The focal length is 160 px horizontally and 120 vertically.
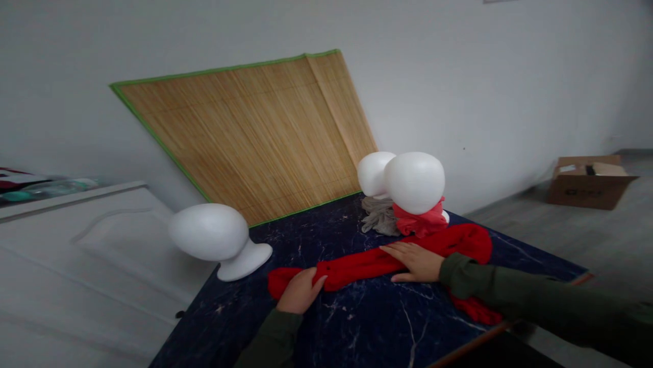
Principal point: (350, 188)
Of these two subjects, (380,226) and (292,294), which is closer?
(292,294)

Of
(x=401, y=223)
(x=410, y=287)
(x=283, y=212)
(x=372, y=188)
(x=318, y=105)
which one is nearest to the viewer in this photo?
(x=410, y=287)

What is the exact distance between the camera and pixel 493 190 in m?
1.79

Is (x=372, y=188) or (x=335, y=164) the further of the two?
(x=335, y=164)

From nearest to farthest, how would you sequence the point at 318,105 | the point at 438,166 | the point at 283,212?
the point at 438,166
the point at 318,105
the point at 283,212

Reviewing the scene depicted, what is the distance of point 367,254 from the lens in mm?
410

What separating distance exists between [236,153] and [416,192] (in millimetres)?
740

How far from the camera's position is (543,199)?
1481 mm

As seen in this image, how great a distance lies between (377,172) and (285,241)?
0.48m

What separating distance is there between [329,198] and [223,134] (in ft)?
1.91

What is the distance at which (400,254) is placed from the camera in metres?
0.35

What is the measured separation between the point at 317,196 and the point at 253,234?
0.37m

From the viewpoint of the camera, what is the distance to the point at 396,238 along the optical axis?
1.514 ft

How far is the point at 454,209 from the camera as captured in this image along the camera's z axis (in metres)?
1.92

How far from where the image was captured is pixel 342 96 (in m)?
0.73

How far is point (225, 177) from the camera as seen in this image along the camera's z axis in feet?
2.30

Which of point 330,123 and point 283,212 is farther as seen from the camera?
point 283,212

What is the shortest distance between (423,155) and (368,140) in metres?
0.50

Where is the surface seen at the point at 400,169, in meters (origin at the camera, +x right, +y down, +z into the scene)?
(0.125, -0.064, 0.403)

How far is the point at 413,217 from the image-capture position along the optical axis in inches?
16.74

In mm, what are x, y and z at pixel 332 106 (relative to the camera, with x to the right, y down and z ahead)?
(-84, -496, 726)

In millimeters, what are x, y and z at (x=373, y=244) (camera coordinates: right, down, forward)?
(66, 215, 468)

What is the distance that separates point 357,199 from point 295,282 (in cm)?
53.7
